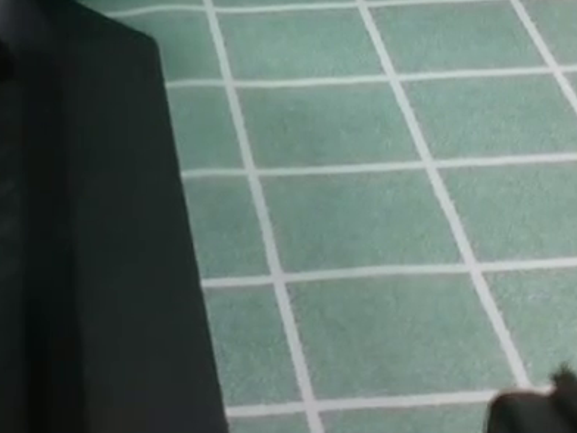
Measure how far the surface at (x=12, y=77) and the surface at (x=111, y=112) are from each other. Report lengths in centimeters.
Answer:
6.6 centimetres
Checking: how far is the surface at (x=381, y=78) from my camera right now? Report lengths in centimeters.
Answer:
38.9 centimetres
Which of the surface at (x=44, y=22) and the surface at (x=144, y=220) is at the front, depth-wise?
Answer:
the surface at (x=144, y=220)
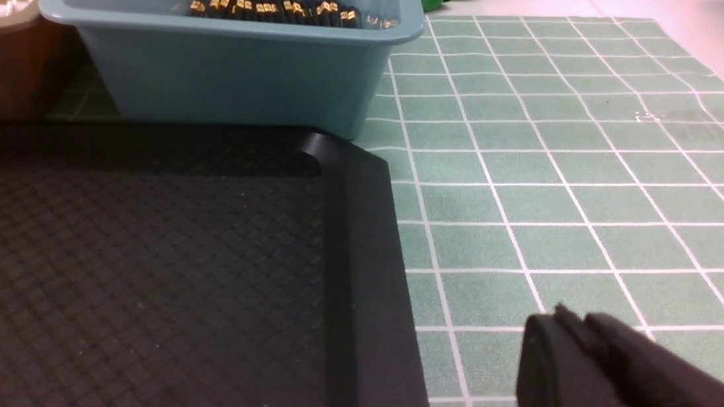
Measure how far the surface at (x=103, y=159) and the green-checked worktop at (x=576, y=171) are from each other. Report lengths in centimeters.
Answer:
30.9 centimetres
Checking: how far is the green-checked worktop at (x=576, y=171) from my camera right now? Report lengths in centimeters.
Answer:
40.4 centimetres
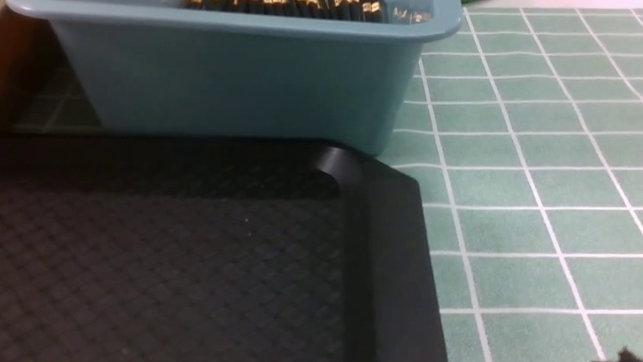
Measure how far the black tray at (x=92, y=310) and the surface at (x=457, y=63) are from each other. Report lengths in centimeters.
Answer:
33.1 centimetres
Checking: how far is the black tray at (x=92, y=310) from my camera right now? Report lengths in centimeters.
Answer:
31.2 centimetres
